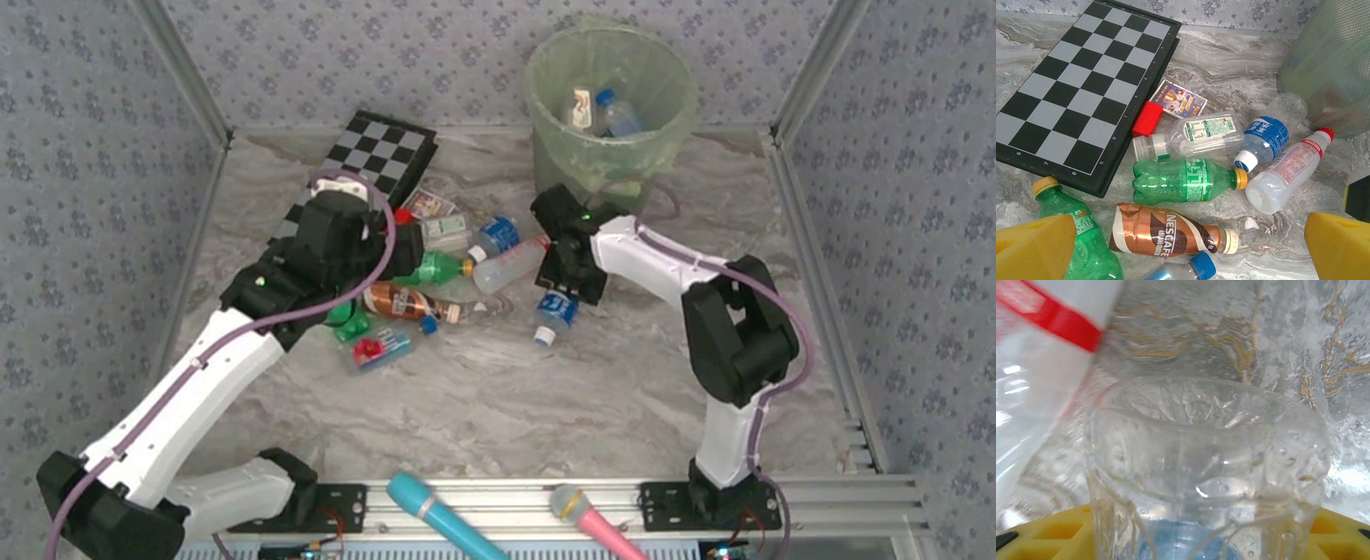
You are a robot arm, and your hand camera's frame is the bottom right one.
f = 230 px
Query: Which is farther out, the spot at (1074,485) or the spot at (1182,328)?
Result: The spot at (1074,485) is farther.
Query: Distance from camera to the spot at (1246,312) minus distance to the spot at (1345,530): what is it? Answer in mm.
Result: By about 57 millimetres.
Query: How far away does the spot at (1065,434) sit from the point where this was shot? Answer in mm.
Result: The spot at (1065,434) sits about 148 millimetres away.
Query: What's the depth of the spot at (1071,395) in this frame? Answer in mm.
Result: Approximately 119 millimetres.
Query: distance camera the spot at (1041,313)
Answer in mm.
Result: 88 millimetres from the camera.
